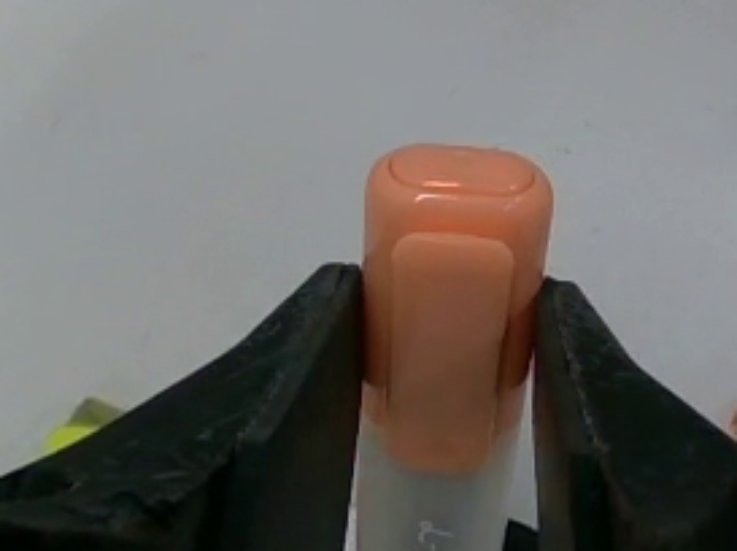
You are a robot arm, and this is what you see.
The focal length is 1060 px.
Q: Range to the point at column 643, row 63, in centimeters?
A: 49.0 cm.
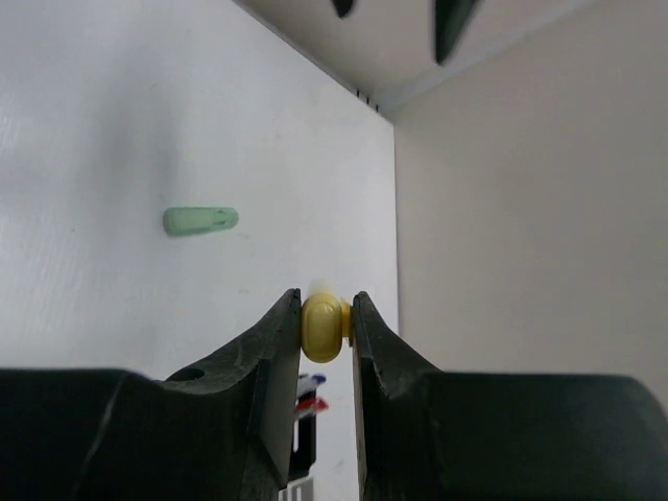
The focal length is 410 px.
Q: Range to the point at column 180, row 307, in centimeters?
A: 40.0 cm.
